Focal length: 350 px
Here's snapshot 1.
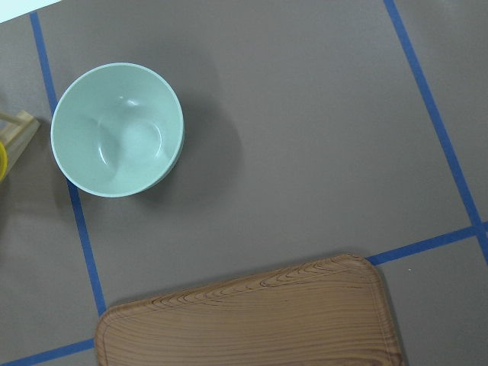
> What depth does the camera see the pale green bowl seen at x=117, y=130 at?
39 cm
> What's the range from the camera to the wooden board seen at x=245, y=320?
35 cm
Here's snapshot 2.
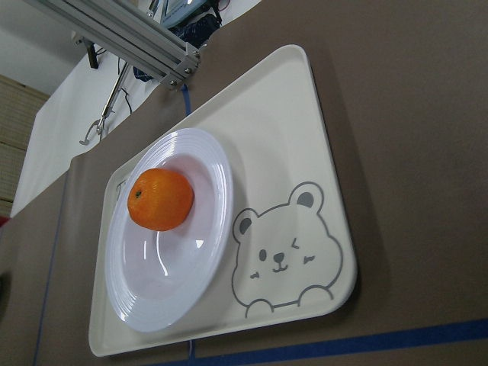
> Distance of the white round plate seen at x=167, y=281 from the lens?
40 cm
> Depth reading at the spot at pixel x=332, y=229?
28 cm
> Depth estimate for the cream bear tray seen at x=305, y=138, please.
33 cm
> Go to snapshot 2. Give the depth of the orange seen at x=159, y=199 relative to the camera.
38 cm
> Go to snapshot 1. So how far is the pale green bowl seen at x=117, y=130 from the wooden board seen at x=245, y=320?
24 cm
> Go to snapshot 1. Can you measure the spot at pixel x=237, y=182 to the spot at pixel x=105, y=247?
16 cm
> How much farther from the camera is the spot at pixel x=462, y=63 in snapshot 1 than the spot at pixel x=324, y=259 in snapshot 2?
10 cm
